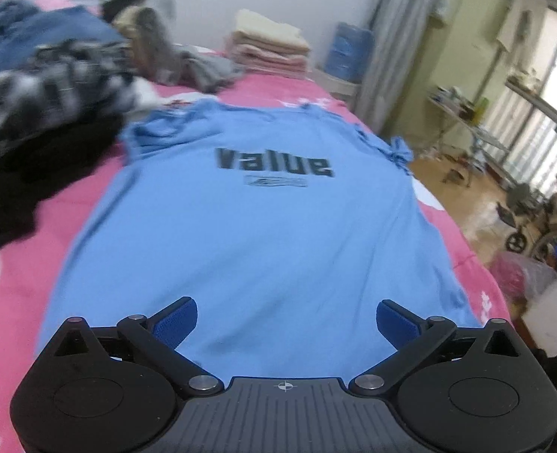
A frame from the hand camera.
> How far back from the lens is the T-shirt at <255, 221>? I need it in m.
0.297 metres
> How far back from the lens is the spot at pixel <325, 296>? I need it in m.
0.251 metres
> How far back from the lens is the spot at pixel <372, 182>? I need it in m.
0.400 metres
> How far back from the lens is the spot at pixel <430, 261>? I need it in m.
0.309 metres
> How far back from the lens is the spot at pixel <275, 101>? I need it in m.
0.555 metres
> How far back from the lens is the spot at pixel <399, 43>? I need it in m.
1.275 metres
